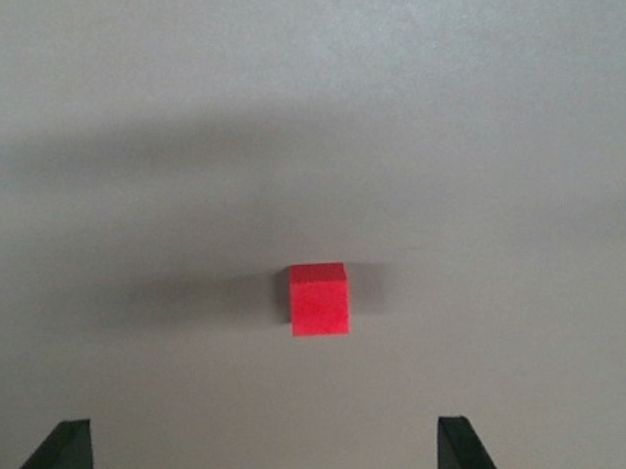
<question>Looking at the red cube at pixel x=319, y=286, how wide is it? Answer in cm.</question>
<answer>Looks like 3.4 centimeters.</answer>
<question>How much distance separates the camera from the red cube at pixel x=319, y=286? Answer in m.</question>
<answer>Roughly 0.350 meters from the viewpoint.</answer>
